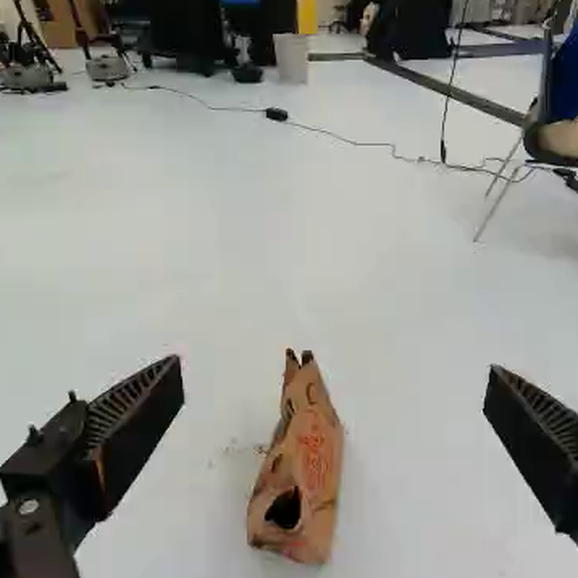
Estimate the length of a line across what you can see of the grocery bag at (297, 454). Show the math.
Actual size ≈ 42.7 cm
Opposite edges: (287, 557), (309, 351)
Size in the image = √((309 - 287)² + (557 - 351)²) = 207 px
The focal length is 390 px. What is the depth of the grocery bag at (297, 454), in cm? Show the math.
Distance = focal length · actual size / size in the image = 390 · 42.7 / 207 = 80.4 cm
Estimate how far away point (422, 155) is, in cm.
256.0
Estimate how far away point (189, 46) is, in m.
3.923
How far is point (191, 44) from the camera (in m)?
3.906
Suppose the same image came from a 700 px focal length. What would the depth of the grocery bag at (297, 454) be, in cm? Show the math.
Distance = focal length · actual size / size in the image = 700 · 42.7 / 207 = 144.4 cm
